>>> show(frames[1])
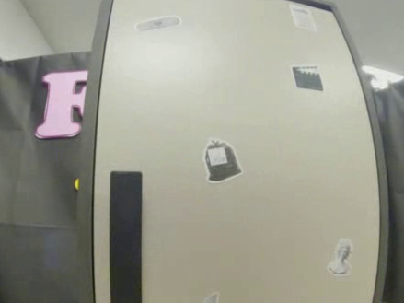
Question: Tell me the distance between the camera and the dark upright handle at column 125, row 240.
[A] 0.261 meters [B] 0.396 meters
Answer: [A] 0.261 meters

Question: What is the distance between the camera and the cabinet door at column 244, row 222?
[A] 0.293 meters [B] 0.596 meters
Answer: [A] 0.293 meters

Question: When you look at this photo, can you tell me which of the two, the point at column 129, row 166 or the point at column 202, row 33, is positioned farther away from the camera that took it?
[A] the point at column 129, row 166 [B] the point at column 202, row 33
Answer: [B] the point at column 202, row 33

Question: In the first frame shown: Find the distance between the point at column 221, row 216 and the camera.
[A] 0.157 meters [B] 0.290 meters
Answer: [B] 0.290 meters

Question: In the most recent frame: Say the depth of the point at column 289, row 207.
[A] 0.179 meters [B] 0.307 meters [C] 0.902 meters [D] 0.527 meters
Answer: [B] 0.307 meters

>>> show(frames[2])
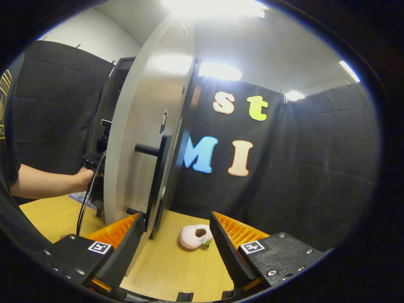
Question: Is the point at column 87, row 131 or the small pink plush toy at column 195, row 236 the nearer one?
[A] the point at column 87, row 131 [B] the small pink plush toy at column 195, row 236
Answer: [B] the small pink plush toy at column 195, row 236

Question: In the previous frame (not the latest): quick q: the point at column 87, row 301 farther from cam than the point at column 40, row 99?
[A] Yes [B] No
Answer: [B] No

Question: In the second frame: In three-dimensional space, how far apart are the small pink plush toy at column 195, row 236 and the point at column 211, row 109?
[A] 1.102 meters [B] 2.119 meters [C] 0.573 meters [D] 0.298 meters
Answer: [A] 1.102 meters

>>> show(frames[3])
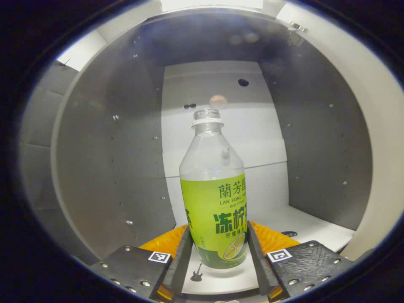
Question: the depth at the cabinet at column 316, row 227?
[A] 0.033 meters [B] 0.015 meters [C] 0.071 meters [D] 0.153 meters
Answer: [D] 0.153 meters

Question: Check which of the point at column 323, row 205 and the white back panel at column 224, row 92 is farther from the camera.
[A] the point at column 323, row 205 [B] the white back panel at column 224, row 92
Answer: [B] the white back panel at column 224, row 92

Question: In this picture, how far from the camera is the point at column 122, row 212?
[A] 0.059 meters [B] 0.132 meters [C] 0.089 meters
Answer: [B] 0.132 meters

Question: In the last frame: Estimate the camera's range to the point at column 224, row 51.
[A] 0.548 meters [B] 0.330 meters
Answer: [B] 0.330 meters

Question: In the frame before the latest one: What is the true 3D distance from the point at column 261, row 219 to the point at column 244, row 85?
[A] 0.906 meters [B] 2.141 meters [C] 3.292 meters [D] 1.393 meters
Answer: [D] 1.393 meters

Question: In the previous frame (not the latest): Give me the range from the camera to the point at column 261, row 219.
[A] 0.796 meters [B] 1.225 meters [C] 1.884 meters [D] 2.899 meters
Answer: [A] 0.796 meters

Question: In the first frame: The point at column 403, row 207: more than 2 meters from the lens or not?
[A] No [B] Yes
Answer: [A] No

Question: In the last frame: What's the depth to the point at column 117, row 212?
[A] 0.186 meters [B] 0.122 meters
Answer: [B] 0.122 meters

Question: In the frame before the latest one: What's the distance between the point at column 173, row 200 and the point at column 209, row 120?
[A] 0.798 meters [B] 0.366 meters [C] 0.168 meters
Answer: [A] 0.798 meters

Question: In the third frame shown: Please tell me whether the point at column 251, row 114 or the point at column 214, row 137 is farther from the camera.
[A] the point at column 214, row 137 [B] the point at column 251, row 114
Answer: [B] the point at column 251, row 114

